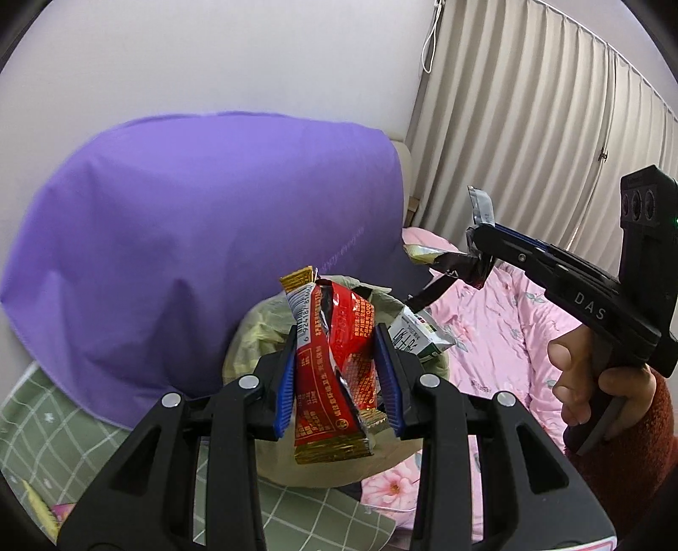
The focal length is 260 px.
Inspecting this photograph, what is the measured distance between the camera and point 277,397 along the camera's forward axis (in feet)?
0.23

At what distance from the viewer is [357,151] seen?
23.92 inches

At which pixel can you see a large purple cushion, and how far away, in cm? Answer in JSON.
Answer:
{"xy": [190, 233], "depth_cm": 24.4}

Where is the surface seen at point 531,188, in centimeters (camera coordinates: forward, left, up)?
(137.9, -136.2, 59.0)

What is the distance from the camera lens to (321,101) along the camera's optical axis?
55.2 cm

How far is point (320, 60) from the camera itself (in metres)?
0.46

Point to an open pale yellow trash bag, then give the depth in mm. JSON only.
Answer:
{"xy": [254, 339], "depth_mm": 246}

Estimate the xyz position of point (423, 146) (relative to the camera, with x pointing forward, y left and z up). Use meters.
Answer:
(1.594, -0.604, 0.884)

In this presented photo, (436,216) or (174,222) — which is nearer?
(174,222)

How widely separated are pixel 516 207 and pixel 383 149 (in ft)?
4.53

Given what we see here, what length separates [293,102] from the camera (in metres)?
0.46

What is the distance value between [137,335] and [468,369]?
2.915ft

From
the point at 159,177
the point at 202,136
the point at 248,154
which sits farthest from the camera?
the point at 248,154

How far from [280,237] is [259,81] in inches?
11.48

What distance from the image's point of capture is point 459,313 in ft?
3.31

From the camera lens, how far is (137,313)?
212 millimetres

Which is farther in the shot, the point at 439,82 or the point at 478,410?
the point at 439,82

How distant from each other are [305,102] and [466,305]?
102.7cm

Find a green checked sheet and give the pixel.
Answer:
[43, 424]

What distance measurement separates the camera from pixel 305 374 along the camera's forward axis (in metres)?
0.09
